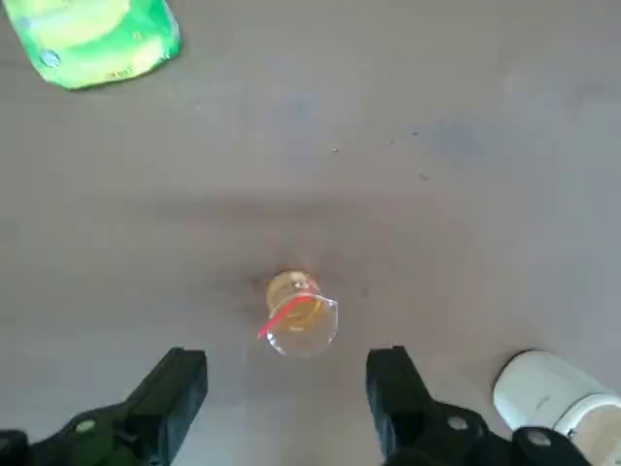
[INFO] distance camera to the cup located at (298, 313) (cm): 47.2
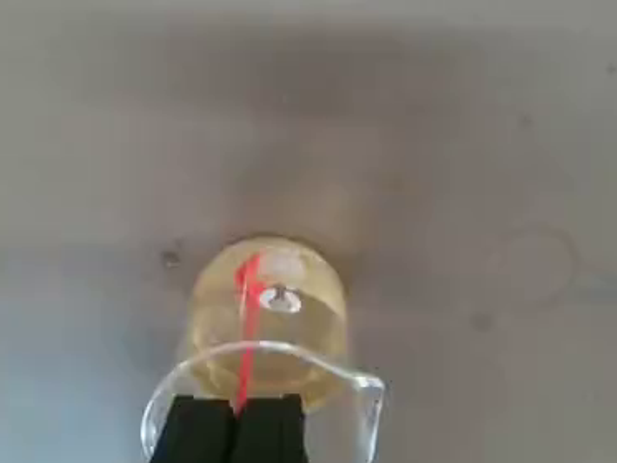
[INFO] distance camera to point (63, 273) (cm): 29.4
